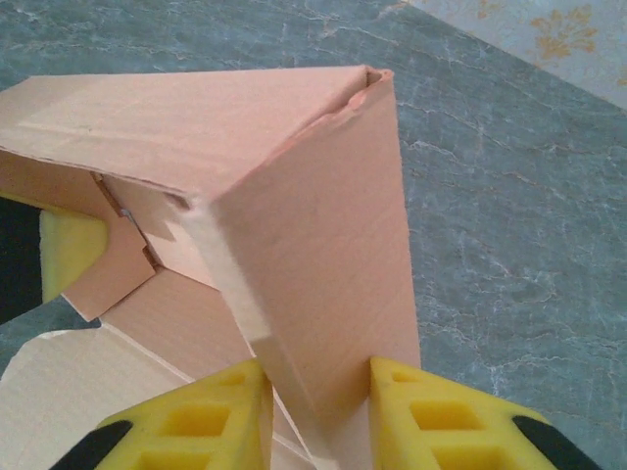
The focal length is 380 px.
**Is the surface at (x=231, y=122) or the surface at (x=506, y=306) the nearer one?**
Checking the surface at (x=231, y=122) against the surface at (x=506, y=306), the one with less depth is the surface at (x=231, y=122).

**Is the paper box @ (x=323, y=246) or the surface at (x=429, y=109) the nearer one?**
Checking the paper box @ (x=323, y=246) against the surface at (x=429, y=109), the one with less depth is the paper box @ (x=323, y=246).

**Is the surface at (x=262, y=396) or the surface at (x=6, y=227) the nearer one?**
Checking the surface at (x=262, y=396) against the surface at (x=6, y=227), the one with less depth is the surface at (x=262, y=396).

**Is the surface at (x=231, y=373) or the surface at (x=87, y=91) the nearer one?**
Checking the surface at (x=231, y=373) against the surface at (x=87, y=91), the one with less depth is the surface at (x=231, y=373).

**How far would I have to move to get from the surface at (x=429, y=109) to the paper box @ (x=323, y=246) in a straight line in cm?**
The distance separating the surface at (x=429, y=109) and the paper box @ (x=323, y=246) is roughly 30.2 cm.

